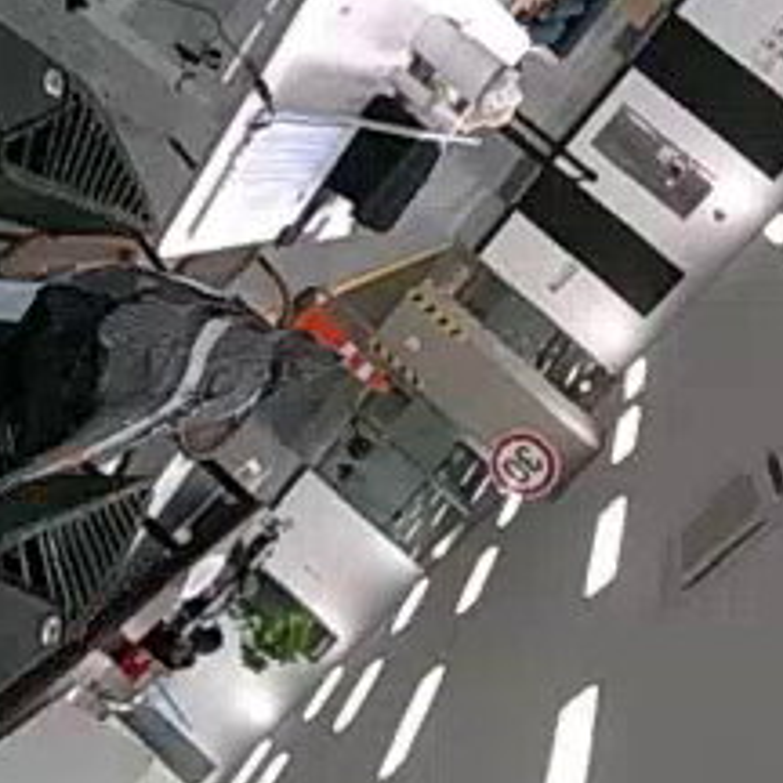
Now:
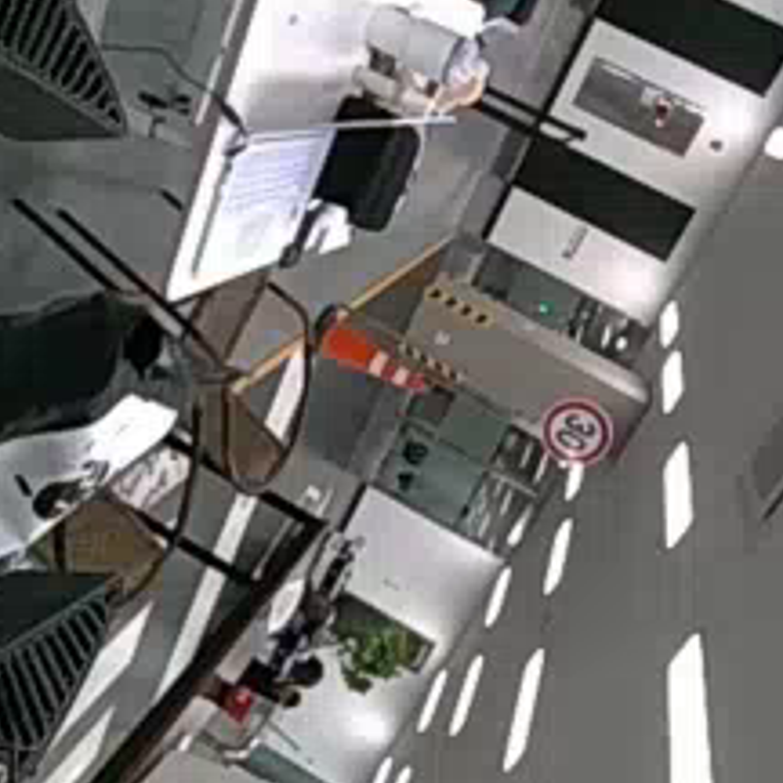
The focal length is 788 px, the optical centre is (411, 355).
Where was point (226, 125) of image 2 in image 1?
[255, 98]
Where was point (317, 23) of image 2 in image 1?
[367, 19]
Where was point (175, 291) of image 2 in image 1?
[167, 248]
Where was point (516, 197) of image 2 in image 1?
[516, 221]
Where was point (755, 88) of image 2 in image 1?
[767, 170]
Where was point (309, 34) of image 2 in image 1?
[358, 29]
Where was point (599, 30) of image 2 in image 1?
[633, 79]
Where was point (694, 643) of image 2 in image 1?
[590, 693]
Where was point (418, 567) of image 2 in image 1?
[339, 559]
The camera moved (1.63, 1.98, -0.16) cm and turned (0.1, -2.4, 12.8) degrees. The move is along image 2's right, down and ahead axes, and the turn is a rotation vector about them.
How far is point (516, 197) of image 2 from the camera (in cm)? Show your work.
In image 1: (516, 221)
Lens distortion: small
Corrected for the turn = (516, 221) rotated by (-0.1, 2.4, -12.8) degrees = (517, 198)
Parallax in x = 517 - 516 = 1 px, too small to triangulate
Depth ≈ 888.0 cm
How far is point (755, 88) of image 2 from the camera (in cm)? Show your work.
In image 1: (767, 170)
Lens distortion: small
Corrected for the turn = (767, 170) rotated by (-0.1, 2.4, -12.8) degrees = (756, 89)
Parallax in x = 756 - 755 = 1 px, too small to triangulate
Depth ≈ 792.5 cm
